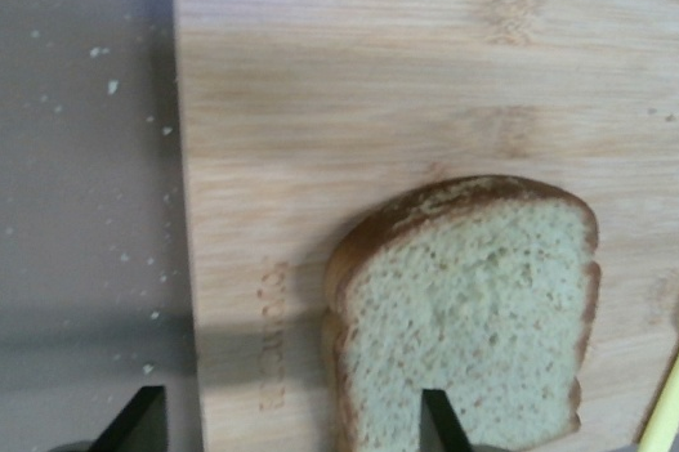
The gripper needs to line up with the wooden cutting board at [340, 107]; what side-to-side move does that take? -> Probably 1.4 cm to the right.
